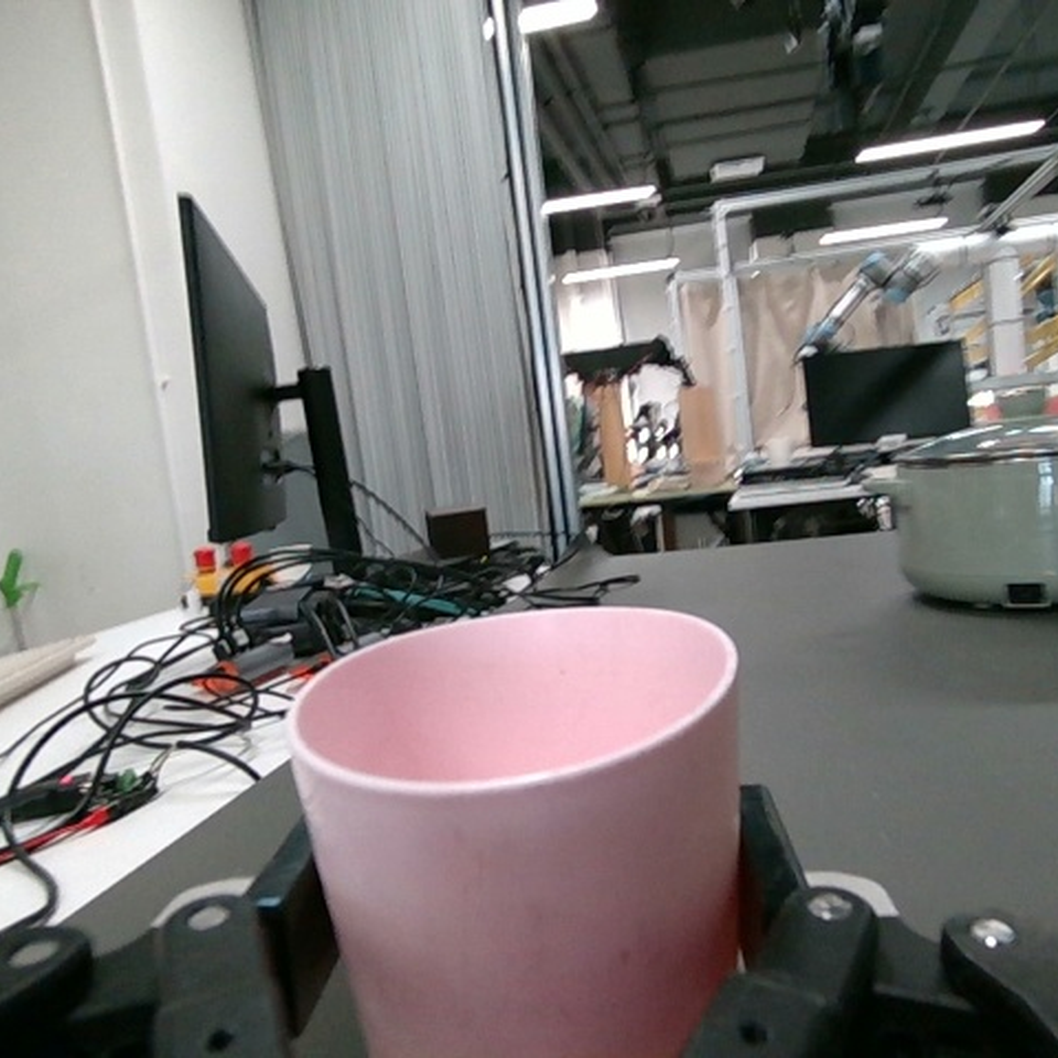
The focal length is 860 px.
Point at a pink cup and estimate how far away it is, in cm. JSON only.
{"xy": [466, 869], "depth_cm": 10.0}
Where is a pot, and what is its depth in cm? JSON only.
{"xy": [1028, 512], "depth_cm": 71.7}
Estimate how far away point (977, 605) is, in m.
0.784
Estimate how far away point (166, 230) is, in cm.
217.5
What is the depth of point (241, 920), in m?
0.113
